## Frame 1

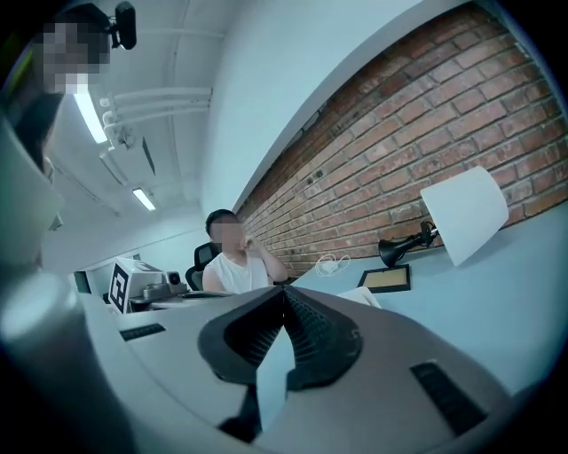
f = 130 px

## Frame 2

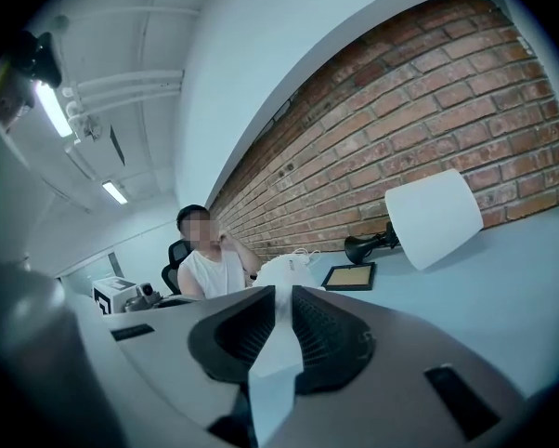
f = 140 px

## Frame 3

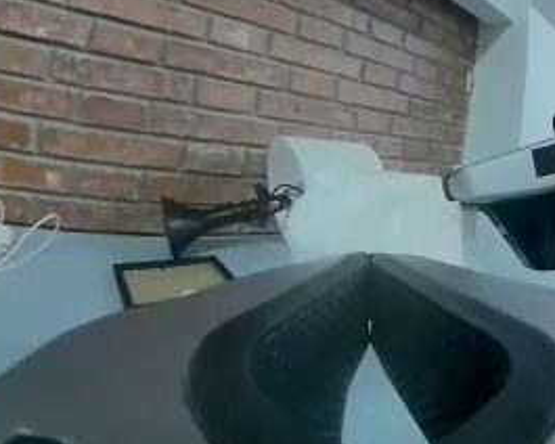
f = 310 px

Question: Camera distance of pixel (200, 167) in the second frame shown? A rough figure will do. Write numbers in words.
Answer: one hundred thirteen centimetres

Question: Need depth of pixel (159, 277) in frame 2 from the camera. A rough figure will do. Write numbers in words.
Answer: three hundred fourteen centimetres

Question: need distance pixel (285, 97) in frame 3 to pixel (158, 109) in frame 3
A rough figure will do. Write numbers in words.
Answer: twenty-four centimetres

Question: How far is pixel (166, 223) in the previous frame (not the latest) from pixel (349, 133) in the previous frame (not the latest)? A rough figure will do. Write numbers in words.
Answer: four hundred sixty-four centimetres

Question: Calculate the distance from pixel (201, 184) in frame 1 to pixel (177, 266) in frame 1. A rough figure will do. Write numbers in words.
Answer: two hundred sixty-eight centimetres

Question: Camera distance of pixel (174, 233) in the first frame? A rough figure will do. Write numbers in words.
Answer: three hundred forty-five centimetres

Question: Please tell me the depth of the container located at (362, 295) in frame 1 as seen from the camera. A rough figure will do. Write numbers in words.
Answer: twenty-four centimetres

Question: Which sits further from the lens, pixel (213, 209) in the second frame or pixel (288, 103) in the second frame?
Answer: pixel (213, 209) in the second frame

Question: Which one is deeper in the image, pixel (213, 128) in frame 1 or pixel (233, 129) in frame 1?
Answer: pixel (213, 128) in frame 1

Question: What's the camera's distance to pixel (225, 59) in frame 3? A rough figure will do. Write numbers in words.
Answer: fifty-three centimetres

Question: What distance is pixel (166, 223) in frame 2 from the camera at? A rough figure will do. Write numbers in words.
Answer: three hundred forty-five centimetres

